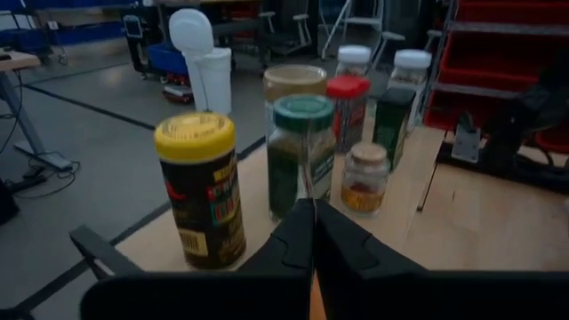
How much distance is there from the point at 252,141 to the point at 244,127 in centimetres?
29.1

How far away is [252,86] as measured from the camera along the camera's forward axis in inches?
139.57

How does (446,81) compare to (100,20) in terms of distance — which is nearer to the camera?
(446,81)

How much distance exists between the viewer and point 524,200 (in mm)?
513

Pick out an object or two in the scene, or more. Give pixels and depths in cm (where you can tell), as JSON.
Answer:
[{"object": "thin orange strip", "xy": [313, 298]}, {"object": "yellow-lidded jar", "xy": [197, 192], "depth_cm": 17.5}]

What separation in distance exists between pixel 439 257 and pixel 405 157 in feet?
0.531

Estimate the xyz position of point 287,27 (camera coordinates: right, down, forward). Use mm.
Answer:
(11, -1776, 3745)

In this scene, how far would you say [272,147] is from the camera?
8.74 inches

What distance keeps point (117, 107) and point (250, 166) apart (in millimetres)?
3154

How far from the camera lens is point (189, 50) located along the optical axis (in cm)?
244.5

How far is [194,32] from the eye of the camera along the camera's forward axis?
2.336 meters

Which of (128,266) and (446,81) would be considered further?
(446,81)

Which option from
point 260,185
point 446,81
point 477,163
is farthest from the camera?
point 446,81

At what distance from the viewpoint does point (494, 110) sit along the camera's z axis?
1649 millimetres

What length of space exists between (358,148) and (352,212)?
0.197 feet

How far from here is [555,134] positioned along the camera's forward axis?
1.563m

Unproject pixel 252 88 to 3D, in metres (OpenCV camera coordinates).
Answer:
(-0.413, -0.910, 3.513)

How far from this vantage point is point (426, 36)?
324.3 centimetres
